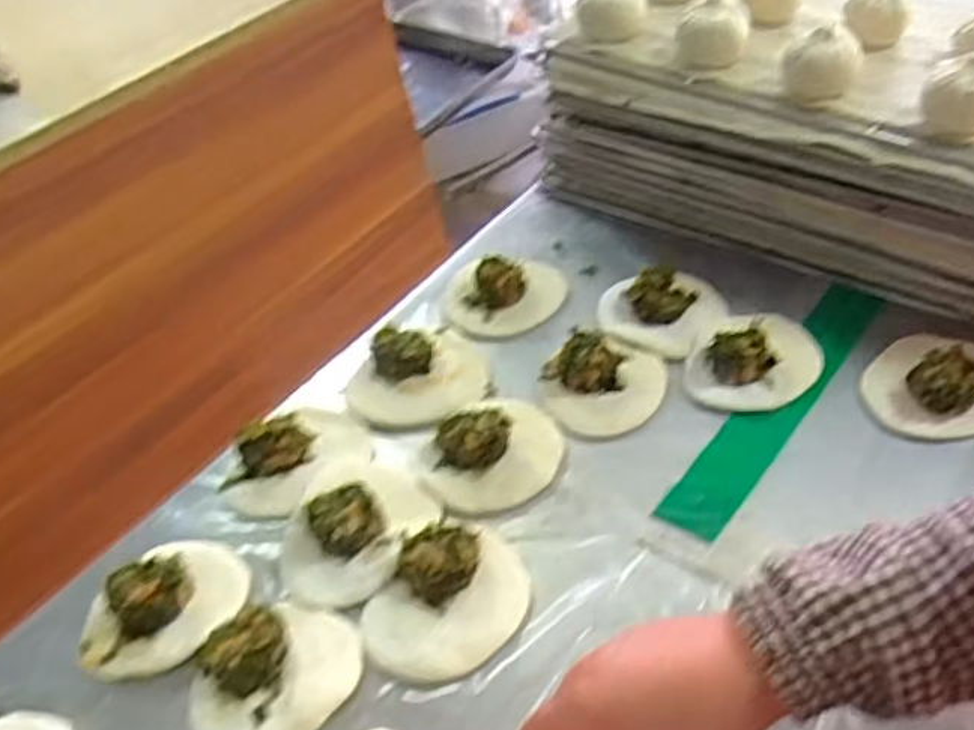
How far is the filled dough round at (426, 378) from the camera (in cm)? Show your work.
Endpoints: (347, 383), (491, 382)
Real size ~ 10.4 cm
Size in pixels = sqrt((491 - 347)**2 + (383 - 382)**2) = 144 px
Focal length ~ 860 px
Depth = focal length * real size / size in pixels = 860 * 10.4 / 144 = 62.1 cm
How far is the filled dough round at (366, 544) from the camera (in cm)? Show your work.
Endpoints: (401, 470), (291, 597)
Real size ~ 10.4 cm
Size in pixels = sqrt((401 - 291)**2 + (597 - 470)**2) = 168 px
Depth = focal length * real size / size in pixels = 860 * 10.4 / 168 = 53.2 cm
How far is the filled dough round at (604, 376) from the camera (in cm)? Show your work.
Endpoints: (544, 364), (655, 414)
Real size ~ 8.6 cm
Size in pixels = sqrt((655 - 544)**2 + (414 - 364)**2) = 122 px
Depth = focal length * real size / size in pixels = 860 * 8.6 / 122 = 60.6 cm
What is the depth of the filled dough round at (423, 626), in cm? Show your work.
Endpoints: (497, 533), (399, 682)
Real size ~ 10.2 cm
Size in pixels = sqrt((497 - 399)**2 + (682 - 533)**2) = 178 px
Depth = focal length * real size / size in pixels = 860 * 10.2 / 178 = 49.3 cm
